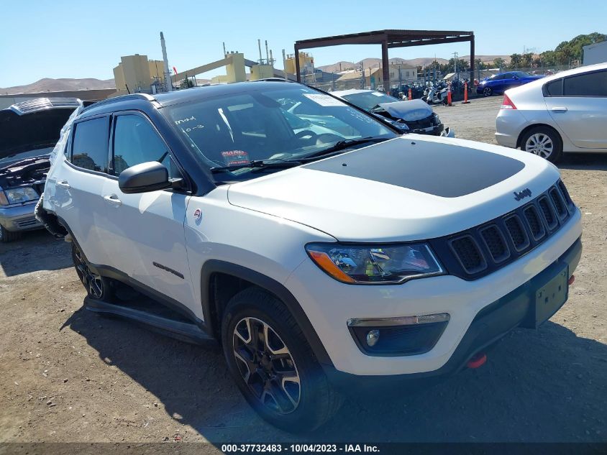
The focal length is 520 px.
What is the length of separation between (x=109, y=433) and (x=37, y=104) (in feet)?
22.1

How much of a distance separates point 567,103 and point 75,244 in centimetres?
735

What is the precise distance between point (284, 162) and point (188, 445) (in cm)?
173

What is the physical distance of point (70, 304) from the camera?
5326mm

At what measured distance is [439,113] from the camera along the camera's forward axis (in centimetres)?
2092

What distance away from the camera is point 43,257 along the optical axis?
7272 mm

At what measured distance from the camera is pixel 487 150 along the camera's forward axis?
337 centimetres

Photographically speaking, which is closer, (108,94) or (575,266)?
(575,266)

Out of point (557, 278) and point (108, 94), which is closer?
point (557, 278)

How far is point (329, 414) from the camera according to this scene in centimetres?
260

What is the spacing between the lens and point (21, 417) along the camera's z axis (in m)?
3.40

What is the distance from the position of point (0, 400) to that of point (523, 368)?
11.6 feet

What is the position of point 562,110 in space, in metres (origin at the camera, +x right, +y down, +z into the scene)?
(4.04, -1.83, 8.10)

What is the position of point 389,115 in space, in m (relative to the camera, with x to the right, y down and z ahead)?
(1.75, -2.28, 10.57)

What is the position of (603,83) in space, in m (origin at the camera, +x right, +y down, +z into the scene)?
(4.55, -2.18, 7.86)

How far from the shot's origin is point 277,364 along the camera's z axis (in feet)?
9.04

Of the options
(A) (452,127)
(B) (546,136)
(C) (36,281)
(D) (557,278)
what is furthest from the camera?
(A) (452,127)

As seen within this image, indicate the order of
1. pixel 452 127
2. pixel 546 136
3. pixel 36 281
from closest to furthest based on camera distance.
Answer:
pixel 36 281 < pixel 546 136 < pixel 452 127

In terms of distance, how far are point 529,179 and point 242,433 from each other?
2.15 meters

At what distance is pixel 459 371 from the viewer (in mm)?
2359

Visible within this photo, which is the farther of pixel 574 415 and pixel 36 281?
pixel 36 281

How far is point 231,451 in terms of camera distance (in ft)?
9.26

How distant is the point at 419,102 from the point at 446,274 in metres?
9.41
